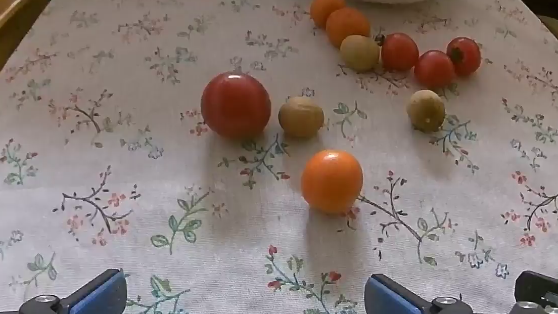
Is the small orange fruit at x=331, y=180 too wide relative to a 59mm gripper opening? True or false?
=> False.
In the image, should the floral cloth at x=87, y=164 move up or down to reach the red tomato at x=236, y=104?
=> Up.
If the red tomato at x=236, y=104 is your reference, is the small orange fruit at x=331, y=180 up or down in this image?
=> Down.
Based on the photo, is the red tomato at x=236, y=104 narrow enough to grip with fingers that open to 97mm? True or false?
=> True.
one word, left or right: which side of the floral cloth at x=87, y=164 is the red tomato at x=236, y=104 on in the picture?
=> Right.
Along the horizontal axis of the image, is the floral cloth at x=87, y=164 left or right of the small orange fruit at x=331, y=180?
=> Left.
